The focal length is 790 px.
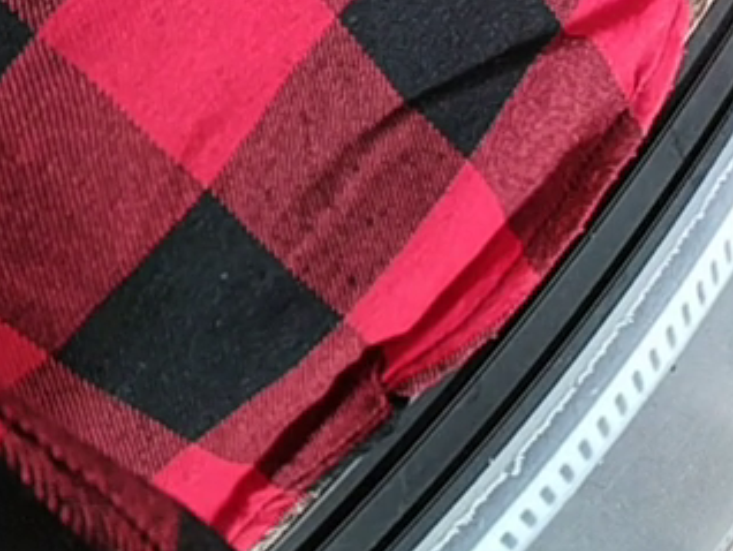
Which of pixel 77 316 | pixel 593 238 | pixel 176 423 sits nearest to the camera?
pixel 77 316

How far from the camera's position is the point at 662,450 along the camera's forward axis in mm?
346

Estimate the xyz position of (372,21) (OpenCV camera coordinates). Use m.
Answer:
(0.002, -0.045, 0.135)

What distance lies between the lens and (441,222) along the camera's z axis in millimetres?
160

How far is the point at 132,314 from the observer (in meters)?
0.129

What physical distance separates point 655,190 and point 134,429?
18.0 centimetres

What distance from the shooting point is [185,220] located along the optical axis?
0.128 metres

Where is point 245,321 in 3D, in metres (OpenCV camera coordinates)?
(-0.022, 0.008, 0.143)

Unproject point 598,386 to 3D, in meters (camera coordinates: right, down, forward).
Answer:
(0.080, 0.039, 0.266)

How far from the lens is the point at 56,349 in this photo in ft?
0.405

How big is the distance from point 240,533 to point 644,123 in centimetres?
13.7

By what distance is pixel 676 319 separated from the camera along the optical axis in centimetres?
28.8

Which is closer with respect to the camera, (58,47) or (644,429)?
(58,47)

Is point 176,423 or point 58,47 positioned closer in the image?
point 58,47

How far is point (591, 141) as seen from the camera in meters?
0.179

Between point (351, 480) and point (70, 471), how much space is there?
0.341ft

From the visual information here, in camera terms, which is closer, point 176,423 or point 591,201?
point 176,423

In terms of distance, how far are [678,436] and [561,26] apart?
0.831 feet

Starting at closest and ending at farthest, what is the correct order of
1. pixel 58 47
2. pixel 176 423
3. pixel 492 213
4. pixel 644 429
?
1. pixel 58 47
2. pixel 176 423
3. pixel 492 213
4. pixel 644 429

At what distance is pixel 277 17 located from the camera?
0.124m

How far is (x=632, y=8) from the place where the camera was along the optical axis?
0.563ft

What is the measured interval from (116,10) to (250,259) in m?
0.051

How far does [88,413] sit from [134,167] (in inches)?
1.81
